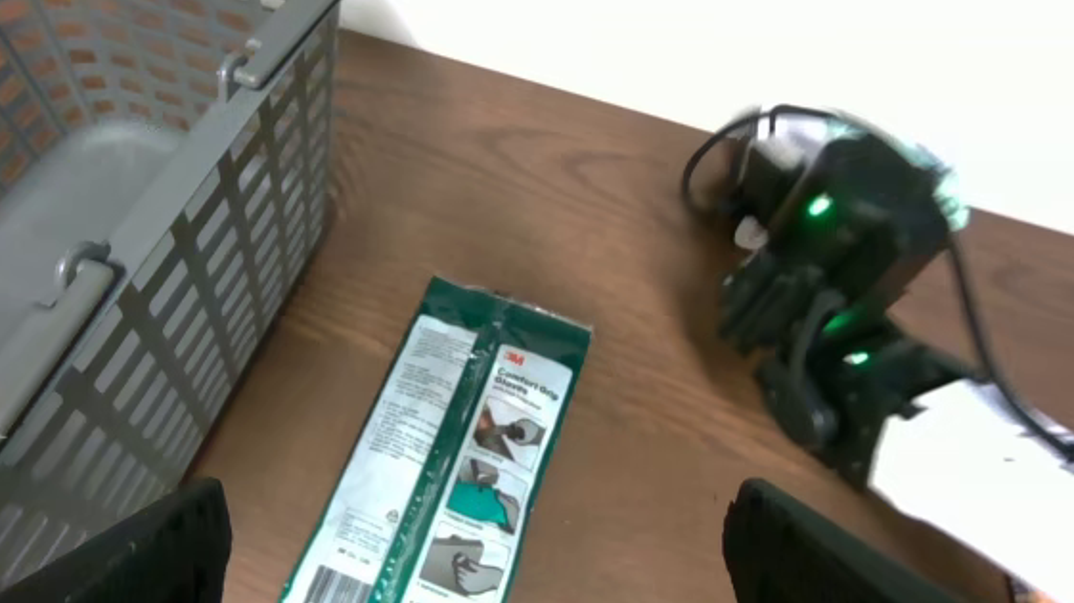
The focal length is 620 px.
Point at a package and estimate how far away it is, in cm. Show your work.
Pixel: (412, 554)
Opposite edges: (352, 453), (526, 518)
Apparent size = sqrt((526 - 352)^2 + (518 - 453)^2) = 186 px
Physical size: about 13.0 cm
Depth = focal length * physical size / apparent size = 620 * 13.0 / 186 = 43.3 cm
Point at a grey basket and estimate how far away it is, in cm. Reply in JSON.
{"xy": [96, 81], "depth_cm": 49.4}
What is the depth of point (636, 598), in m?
0.424
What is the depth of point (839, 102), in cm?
59.7
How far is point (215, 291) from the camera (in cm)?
31.4
